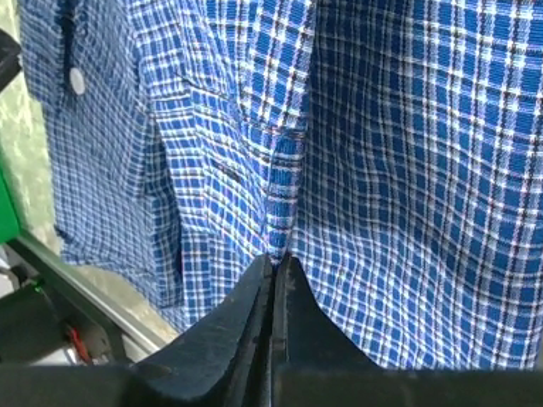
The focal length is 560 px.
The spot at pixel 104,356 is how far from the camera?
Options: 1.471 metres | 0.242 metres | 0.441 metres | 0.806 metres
0.441 metres
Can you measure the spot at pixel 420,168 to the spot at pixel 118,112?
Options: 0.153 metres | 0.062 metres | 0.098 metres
0.153 metres
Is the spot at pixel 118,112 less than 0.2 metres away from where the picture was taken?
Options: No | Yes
No
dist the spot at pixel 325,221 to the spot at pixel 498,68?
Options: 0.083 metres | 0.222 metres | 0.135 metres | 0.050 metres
0.083 metres
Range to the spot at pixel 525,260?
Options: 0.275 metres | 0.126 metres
0.126 metres
